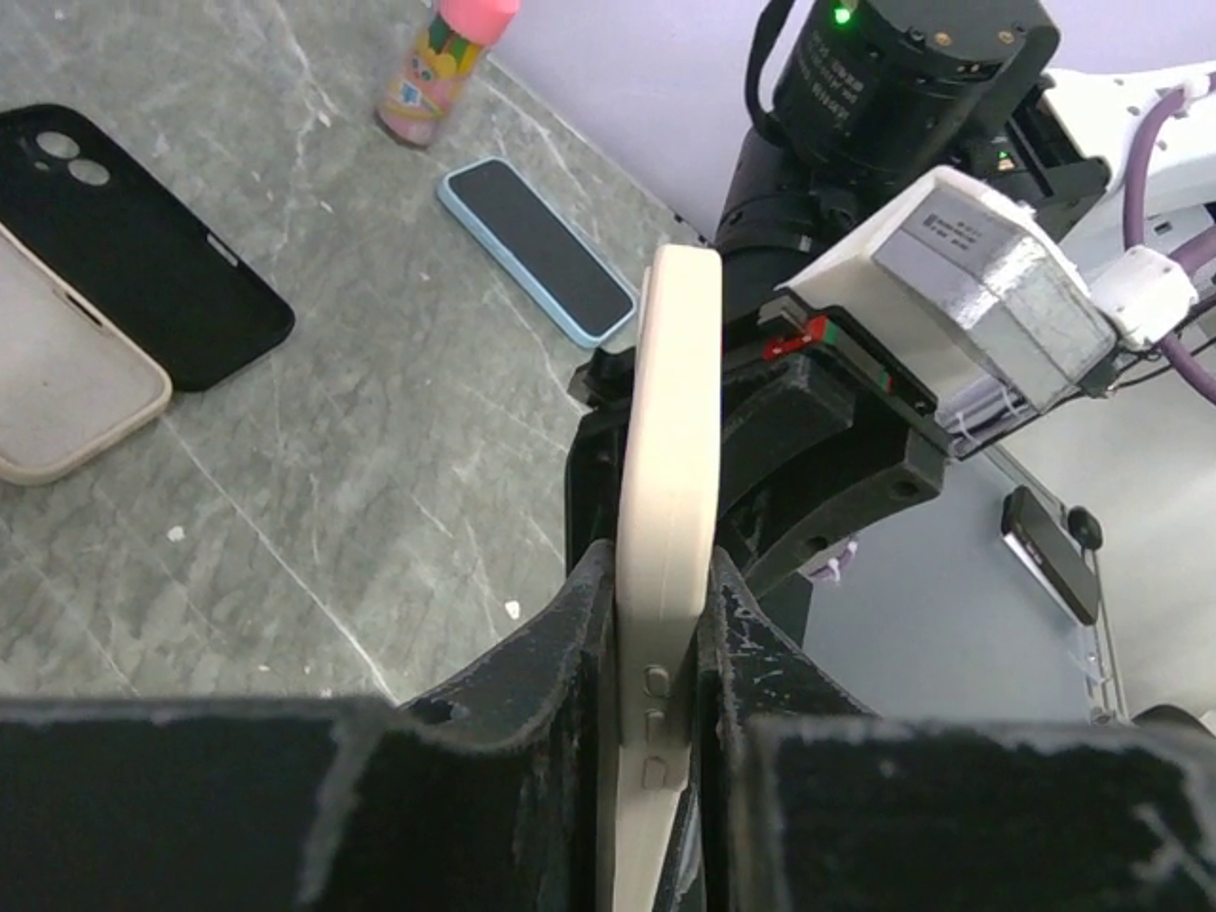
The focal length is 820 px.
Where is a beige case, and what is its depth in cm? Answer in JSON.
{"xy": [25, 375], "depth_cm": 33.3}
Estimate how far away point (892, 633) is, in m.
0.647
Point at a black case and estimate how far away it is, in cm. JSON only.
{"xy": [120, 238], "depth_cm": 38.7}
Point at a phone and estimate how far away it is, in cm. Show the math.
Position in the image: (489, 198)
Edges: (460, 170), (617, 331)
Apparent span = √((617 − 460)² + (331 − 170)²) = 225 px
Actual span ≈ 15.2 cm
Depth = focal length × actual span / apparent span = 820 × 15.2 / 225 = 55.4 cm
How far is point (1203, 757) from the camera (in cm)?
3.4
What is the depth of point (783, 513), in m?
0.230
